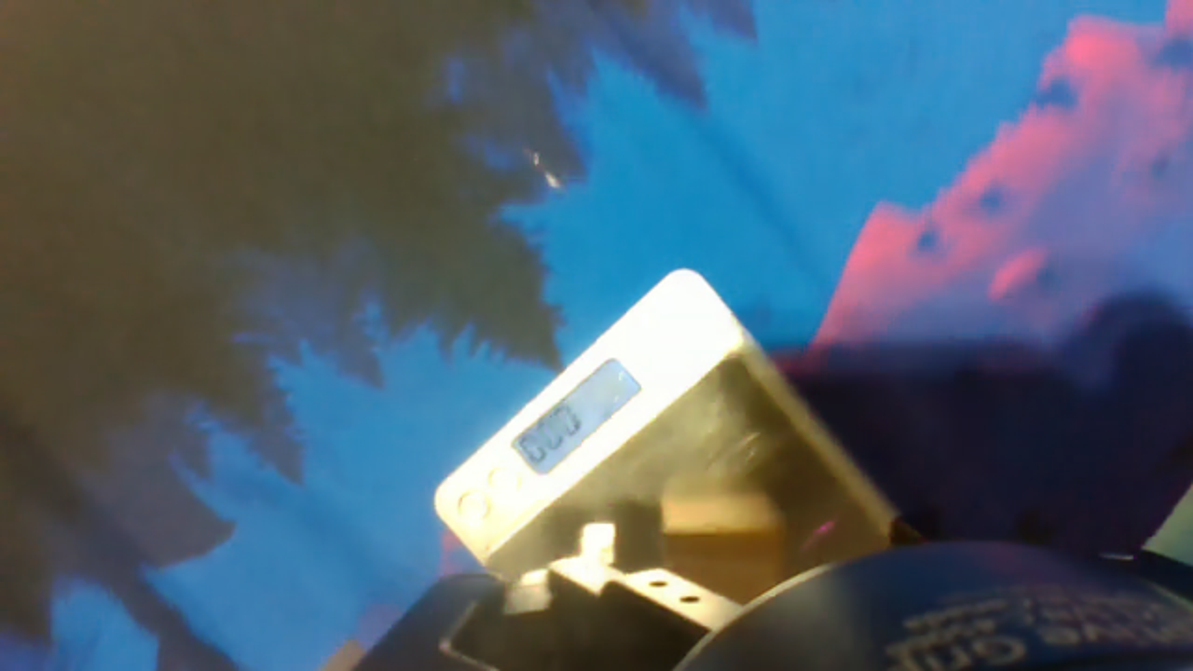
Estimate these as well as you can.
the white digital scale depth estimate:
258 mm
